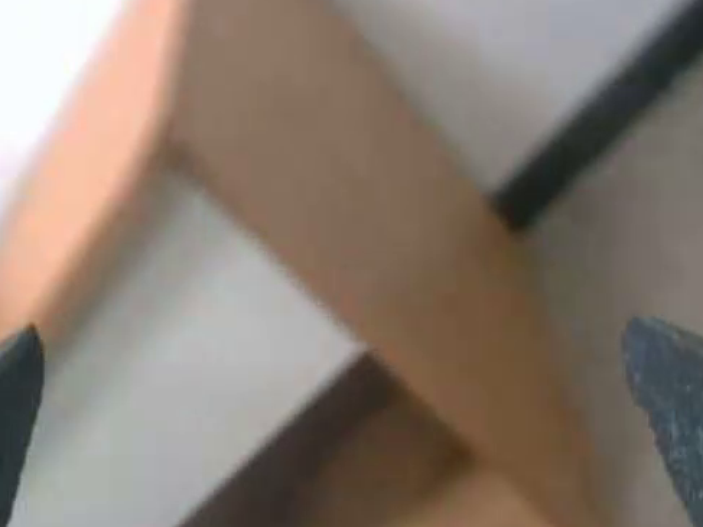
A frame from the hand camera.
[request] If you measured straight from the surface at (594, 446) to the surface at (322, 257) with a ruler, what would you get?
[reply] Around 13.5 inches.
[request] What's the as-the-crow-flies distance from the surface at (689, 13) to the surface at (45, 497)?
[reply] Approximately 26.5 inches.
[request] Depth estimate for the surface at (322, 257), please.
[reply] Its depth is about 16.7 inches.
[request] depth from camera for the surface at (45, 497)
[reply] Looks like 19.1 inches.
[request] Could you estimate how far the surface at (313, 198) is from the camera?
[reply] I'd estimate 17.8 inches.
